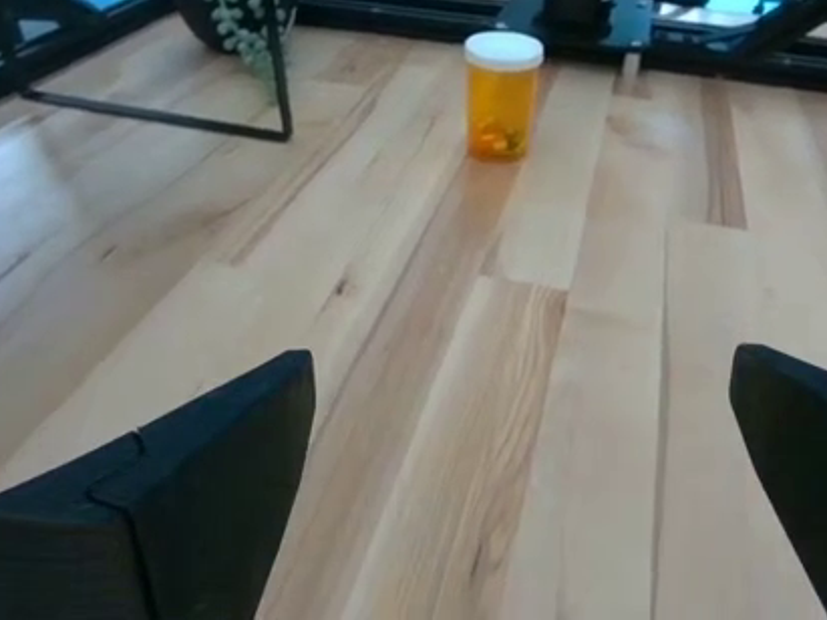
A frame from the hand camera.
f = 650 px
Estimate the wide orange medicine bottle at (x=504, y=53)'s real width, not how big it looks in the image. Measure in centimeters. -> 4.0 centimetres.
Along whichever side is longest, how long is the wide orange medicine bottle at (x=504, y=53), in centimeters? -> 7.5 centimetres.
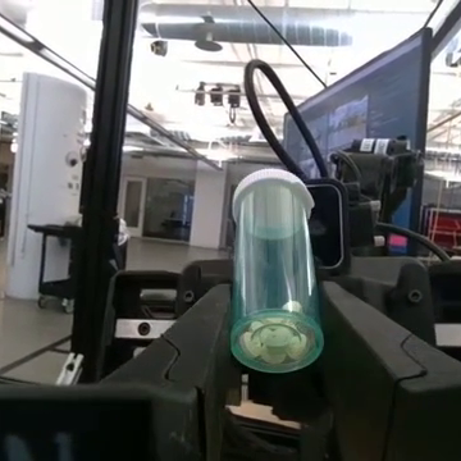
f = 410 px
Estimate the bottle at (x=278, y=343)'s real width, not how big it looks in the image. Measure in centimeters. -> 2.0 centimetres.
